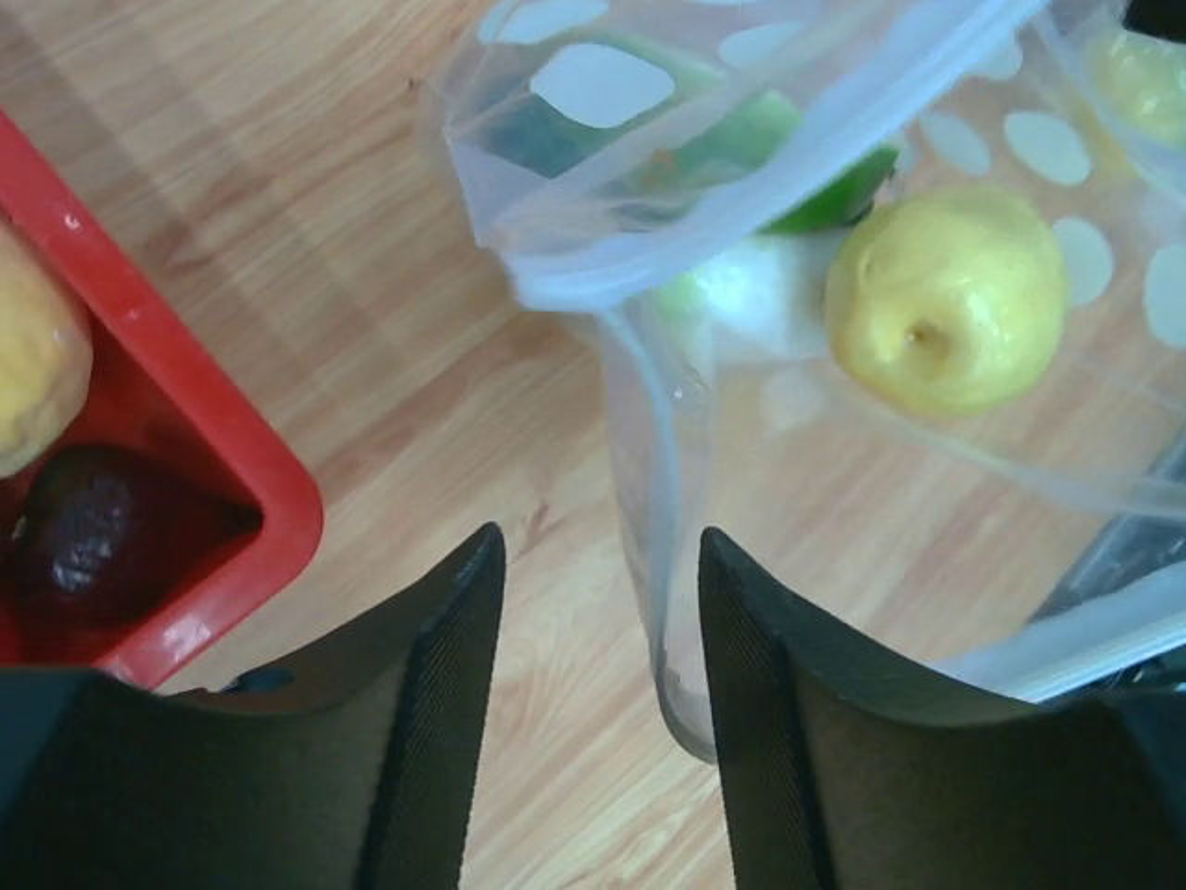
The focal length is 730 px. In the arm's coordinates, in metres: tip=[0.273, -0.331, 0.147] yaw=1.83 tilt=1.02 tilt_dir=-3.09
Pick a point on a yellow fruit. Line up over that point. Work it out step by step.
Yellow fruit: at (946, 301)
Going straight down, the gripper lands at: (491, 543)
Gap right in the image ~ 0.137 m
Gap up in the image ~ 0.083 m
Image right, in the arm's axes = (cos(yaw), sin(yaw)) = (cos(1.83), sin(1.83)) = (-0.256, 0.967)
Image up, in the arm's axes = (-sin(yaw), cos(yaw)) = (-0.967, -0.256)
Move = gap right * image right + gap up * image up = 0.137 * (-0.256, 0.967) + 0.083 * (-0.967, -0.256) = (-0.115, 0.111) m
Target = tip + move = (0.273, -0.331) + (-0.115, 0.111) = (0.158, -0.220) m
Length of the move = sqrt((-0.115)**2 + 0.111**2) = 0.160 m
Lined up to begin with (within 0.02 m)? 0.160 >= 0.02, so no
